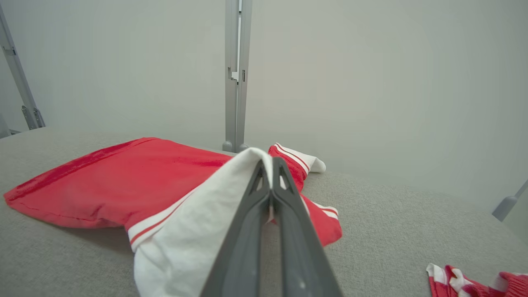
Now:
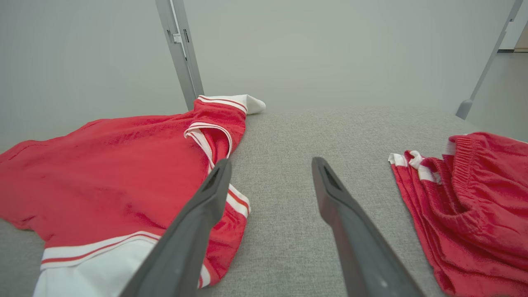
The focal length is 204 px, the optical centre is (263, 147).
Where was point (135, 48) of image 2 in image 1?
[195, 75]
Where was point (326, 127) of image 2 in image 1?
[363, 207]
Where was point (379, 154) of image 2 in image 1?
[417, 259]
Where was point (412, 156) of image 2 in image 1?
[454, 276]
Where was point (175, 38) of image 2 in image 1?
[232, 75]
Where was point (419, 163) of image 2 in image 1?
[460, 287]
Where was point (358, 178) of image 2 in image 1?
[392, 285]
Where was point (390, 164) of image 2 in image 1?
[428, 276]
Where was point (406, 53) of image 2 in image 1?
[454, 136]
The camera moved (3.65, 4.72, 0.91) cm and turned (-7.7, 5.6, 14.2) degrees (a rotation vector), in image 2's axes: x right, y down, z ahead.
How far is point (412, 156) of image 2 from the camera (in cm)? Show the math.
In image 1: (454, 276)
Lens distortion: too large to triangulate
Estimated depth ≈ 24.7 cm
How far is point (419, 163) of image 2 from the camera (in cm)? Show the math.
In image 1: (460, 287)
Lens distortion: too large to triangulate
Estimated depth ≈ 22.9 cm
